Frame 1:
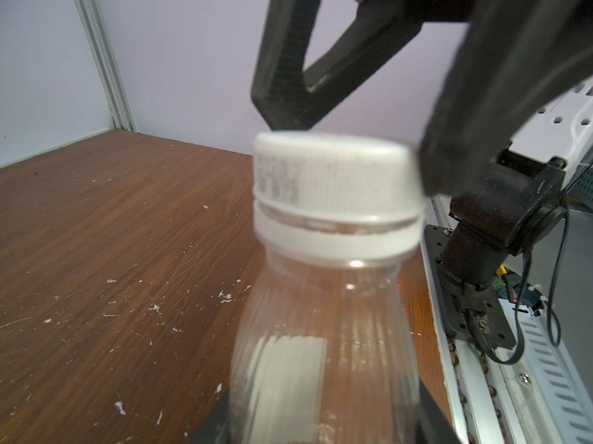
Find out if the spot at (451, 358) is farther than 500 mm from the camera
no
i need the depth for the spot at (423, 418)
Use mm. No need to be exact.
65
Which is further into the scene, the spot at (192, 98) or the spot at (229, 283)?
spot at (192, 98)
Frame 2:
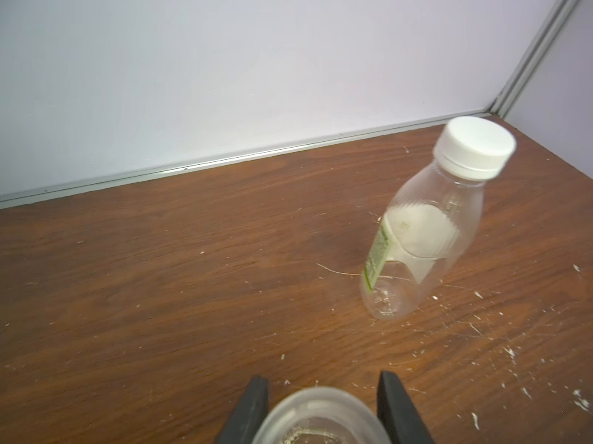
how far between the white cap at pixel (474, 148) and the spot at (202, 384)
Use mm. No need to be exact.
282
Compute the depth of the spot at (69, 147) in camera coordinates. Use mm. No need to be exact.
389
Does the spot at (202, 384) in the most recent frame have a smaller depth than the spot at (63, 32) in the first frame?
yes
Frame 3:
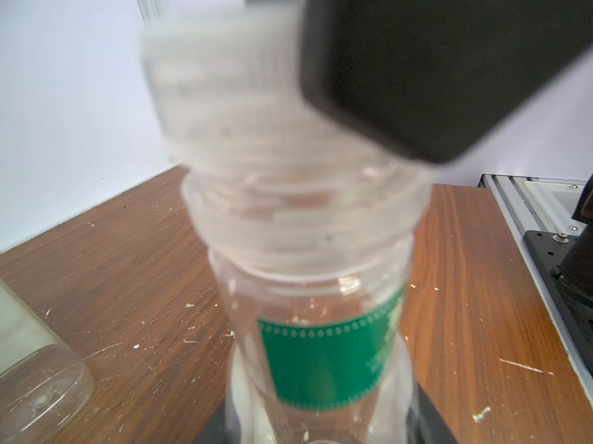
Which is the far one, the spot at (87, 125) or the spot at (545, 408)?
spot at (87, 125)
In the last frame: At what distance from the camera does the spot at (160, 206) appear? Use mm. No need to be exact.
480
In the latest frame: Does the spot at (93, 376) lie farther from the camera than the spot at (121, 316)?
no
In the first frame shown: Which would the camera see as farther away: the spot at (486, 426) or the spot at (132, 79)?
spot at (132, 79)
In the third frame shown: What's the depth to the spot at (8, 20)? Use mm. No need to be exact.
408
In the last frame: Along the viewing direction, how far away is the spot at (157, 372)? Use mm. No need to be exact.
214
